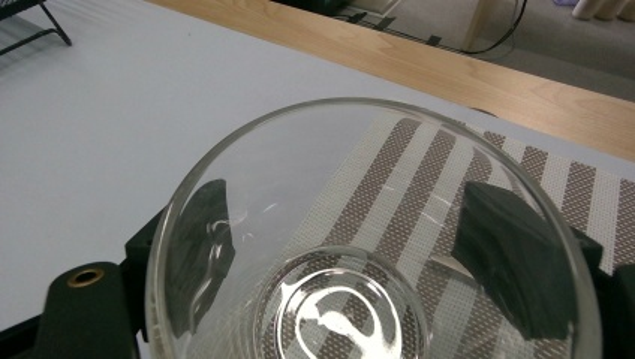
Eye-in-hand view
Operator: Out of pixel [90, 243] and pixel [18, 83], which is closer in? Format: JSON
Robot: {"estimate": "pixel [90, 243]"}
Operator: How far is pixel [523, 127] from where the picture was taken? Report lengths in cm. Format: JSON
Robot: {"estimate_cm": 18.6}
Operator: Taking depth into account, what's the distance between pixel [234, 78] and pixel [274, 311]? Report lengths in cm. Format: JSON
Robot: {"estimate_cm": 16.4}
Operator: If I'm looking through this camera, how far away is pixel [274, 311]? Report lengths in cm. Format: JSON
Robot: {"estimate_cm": 11.6}
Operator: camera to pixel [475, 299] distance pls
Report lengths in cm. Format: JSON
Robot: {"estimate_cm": 11.1}
